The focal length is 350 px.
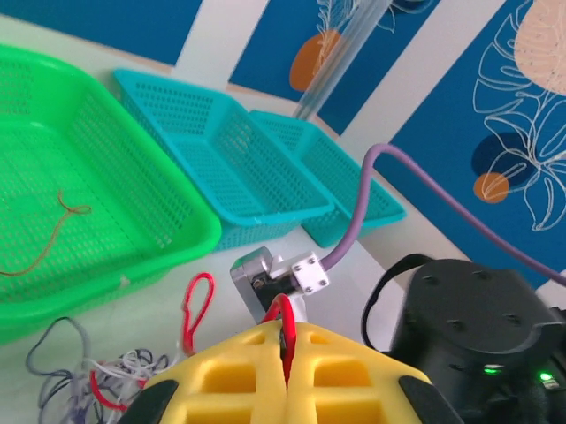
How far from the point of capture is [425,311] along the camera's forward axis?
0.163m

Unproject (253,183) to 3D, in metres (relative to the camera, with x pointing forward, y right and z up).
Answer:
(0.676, -0.058, 0.055)

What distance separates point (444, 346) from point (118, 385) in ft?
0.901

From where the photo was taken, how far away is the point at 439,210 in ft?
2.445

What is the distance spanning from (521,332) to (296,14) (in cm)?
70.6

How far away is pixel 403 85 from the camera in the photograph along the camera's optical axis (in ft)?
2.550

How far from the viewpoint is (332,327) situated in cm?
52.0

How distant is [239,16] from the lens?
0.616 metres

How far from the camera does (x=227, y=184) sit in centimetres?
65.2

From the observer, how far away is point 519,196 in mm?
654

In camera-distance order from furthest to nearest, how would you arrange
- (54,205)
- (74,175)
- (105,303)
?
1. (74,175)
2. (54,205)
3. (105,303)

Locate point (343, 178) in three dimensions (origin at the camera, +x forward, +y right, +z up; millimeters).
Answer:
(858, 148, 80)

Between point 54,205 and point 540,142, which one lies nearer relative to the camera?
point 54,205

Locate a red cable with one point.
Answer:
(198, 309)

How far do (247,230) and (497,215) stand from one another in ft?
1.683

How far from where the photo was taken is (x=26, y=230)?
1.189 ft

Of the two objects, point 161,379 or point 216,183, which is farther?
point 216,183

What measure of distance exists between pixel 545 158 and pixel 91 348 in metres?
0.757
